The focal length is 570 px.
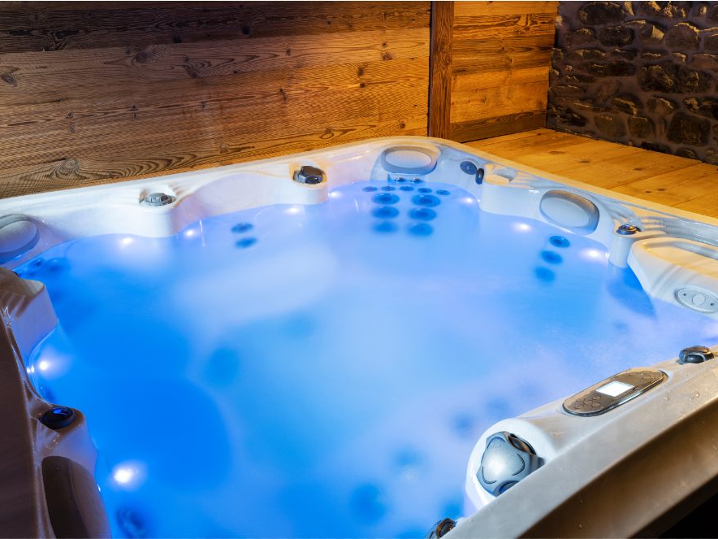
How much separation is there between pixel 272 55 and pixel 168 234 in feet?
3.15

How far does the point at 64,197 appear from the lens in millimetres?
1940

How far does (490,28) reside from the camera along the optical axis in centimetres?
308

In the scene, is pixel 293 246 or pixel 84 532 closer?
pixel 84 532

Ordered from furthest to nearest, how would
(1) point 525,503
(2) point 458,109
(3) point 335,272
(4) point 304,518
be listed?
(2) point 458,109, (3) point 335,272, (4) point 304,518, (1) point 525,503

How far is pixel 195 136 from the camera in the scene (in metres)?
2.44

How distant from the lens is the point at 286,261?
1990 mm

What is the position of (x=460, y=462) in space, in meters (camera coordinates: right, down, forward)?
(0.22, 0.41, 1.21)

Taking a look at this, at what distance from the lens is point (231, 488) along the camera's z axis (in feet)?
3.83

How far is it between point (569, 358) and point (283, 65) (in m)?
1.76

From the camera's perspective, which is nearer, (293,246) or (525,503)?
(525,503)

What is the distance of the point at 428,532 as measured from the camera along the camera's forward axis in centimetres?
100

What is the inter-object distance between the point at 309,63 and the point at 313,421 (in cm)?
179

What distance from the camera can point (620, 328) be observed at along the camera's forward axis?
62.8 inches

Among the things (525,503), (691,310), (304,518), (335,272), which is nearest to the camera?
(525,503)

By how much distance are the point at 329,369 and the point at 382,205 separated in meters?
1.00

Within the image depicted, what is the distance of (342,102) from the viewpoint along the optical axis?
2.73 metres

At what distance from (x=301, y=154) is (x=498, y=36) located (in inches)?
59.5

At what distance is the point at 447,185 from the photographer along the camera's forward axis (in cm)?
245

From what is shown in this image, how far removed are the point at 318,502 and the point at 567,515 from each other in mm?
642

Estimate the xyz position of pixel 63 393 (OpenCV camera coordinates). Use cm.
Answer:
(-71, 30, 136)

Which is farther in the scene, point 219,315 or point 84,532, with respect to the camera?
point 219,315

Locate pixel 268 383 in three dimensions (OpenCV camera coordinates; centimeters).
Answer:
(-23, 29, 145)
